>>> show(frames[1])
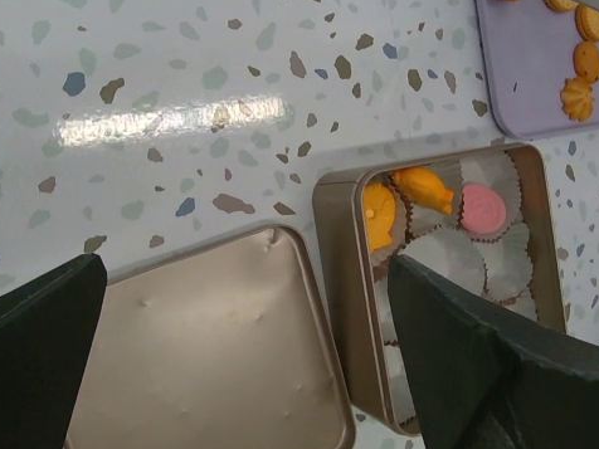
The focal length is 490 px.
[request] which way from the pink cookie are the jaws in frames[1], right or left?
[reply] left
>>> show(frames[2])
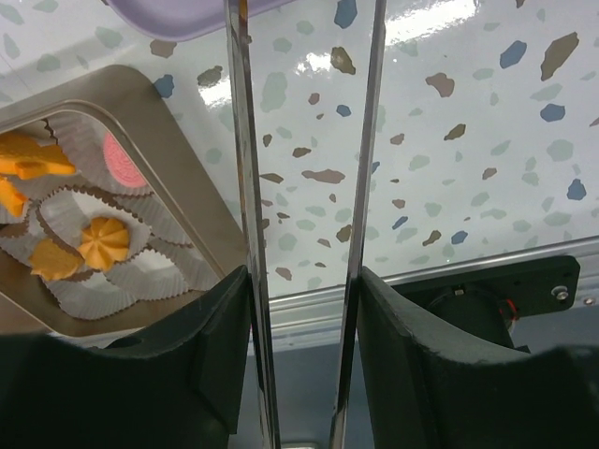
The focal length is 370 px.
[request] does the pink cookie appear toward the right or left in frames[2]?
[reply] left
